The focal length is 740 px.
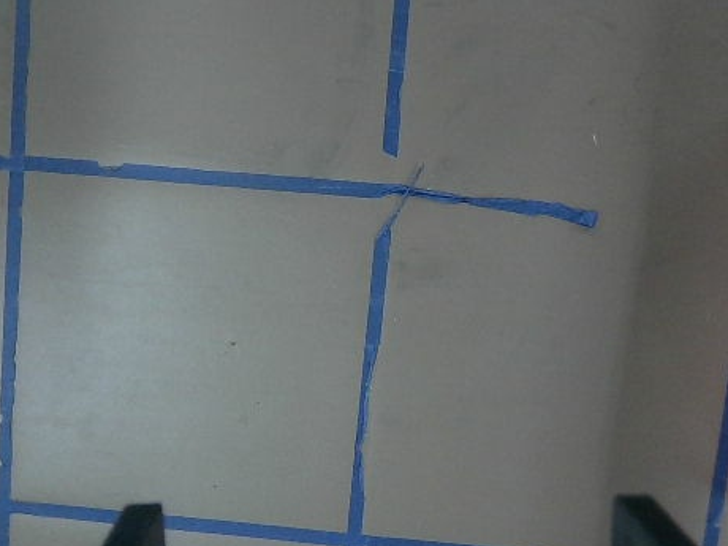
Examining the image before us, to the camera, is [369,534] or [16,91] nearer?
[16,91]

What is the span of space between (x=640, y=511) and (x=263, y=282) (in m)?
0.36

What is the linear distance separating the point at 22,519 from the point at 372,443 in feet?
0.81

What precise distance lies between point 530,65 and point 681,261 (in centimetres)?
15.8

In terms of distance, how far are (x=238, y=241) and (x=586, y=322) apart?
23.2cm

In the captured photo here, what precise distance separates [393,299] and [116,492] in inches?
9.09

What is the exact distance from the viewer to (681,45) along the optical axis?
0.46 m

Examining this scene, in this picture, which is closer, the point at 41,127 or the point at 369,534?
the point at 41,127

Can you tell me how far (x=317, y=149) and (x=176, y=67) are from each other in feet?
0.34

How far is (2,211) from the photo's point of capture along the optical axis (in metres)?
0.47

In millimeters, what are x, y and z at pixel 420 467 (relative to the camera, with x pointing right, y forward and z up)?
(37, 496, -130)

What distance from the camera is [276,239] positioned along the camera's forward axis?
0.48m

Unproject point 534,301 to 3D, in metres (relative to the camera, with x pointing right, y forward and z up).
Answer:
(0.110, 0.482, -0.018)

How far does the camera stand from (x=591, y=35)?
0.46 meters

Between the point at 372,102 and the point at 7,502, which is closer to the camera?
the point at 372,102

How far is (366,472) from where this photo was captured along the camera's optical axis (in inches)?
19.54

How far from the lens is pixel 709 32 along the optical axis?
0.46 metres

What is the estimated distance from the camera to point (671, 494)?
19.65 inches

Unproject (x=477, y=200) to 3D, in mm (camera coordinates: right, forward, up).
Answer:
(72, 473, 47)

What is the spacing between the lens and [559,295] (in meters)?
0.48

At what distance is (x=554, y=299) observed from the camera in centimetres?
48.2
